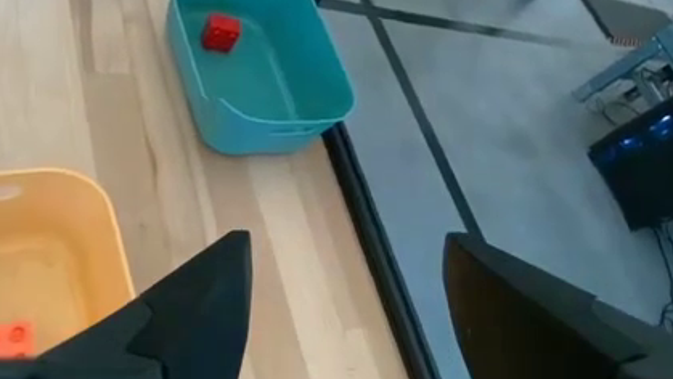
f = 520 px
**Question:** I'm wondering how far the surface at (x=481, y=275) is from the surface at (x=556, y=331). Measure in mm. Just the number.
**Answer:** 21

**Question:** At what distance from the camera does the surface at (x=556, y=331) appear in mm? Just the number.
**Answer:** 71

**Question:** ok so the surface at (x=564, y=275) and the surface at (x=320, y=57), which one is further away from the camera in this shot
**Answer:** surface at (x=564, y=275)

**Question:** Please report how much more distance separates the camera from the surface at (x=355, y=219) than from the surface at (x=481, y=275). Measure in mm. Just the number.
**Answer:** 449

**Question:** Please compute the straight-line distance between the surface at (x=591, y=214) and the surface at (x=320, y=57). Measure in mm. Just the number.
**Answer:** 2431

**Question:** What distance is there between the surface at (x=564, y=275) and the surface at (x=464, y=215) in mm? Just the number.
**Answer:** 557

